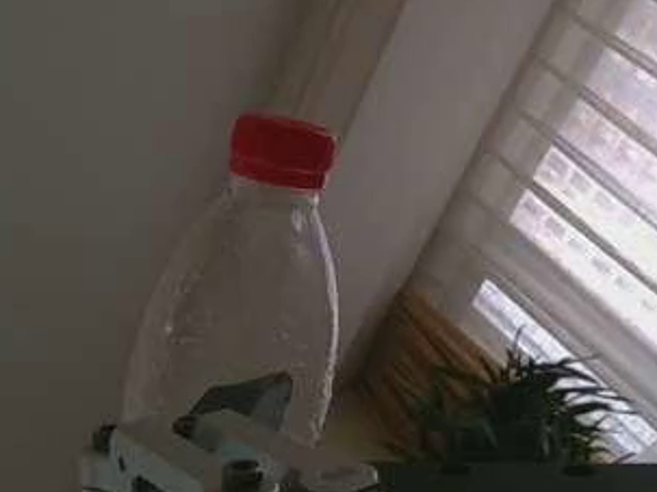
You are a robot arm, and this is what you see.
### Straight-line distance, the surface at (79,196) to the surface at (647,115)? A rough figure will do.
The direct distance between the surface at (79,196) and the surface at (647,115) works out to 1.6 m.

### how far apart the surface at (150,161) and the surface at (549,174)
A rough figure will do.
The surface at (150,161) and the surface at (549,174) sit about 1.3 m from each other.

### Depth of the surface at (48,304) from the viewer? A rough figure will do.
Along the camera's viewing axis, the surface at (48,304) is 2.3 m out.

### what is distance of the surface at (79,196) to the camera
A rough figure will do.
The distance between the lens and the surface at (79,196) is 2.2 m.

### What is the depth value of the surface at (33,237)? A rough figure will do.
The camera sees the surface at (33,237) at a depth of 2.2 m.

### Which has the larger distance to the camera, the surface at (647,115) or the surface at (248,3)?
Ranking the surface at (647,115) and the surface at (248,3) by depth, the farther comes out as the surface at (647,115).

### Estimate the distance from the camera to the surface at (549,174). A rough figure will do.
The depth of the surface at (549,174) is 2.8 m.

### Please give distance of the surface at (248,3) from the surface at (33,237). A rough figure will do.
The actual distance between the surface at (248,3) and the surface at (33,237) is close to 0.8 m.

